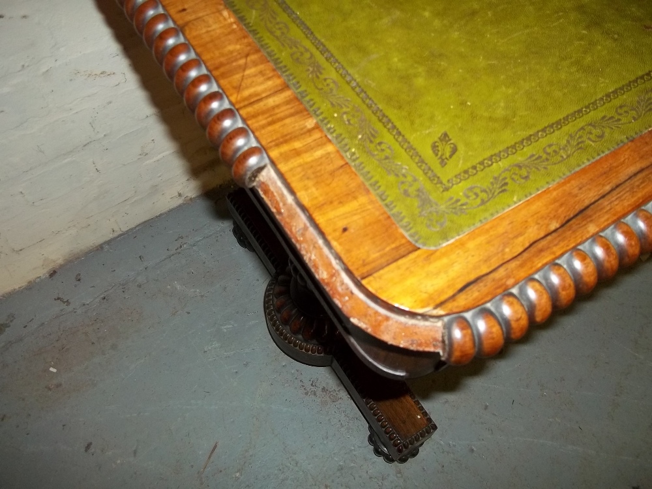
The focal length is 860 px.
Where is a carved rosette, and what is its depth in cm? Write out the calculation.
Pixel: (298, 325)
Endpoints: (268, 283), (328, 366)
Size in the image = √((328 - 268)² + (366 - 283)²) = 102 px
True size ≈ 17.3 cm
Depth = focal length × true size / size in the image = 860 × 17.3 / 102 = 145.9 cm
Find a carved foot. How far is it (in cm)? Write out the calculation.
Pixel: (327, 340)
Endpoints: (227, 197), (415, 454)
Size in the image = √((415 - 227)² + (454 - 197)²) = 318 px
True size ≈ 53.2 cm
Depth = focal length × true size / size in the image = 860 × 53.2 / 318 = 143.9 cm
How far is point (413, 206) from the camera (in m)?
0.95
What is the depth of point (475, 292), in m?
0.92
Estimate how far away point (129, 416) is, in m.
1.44
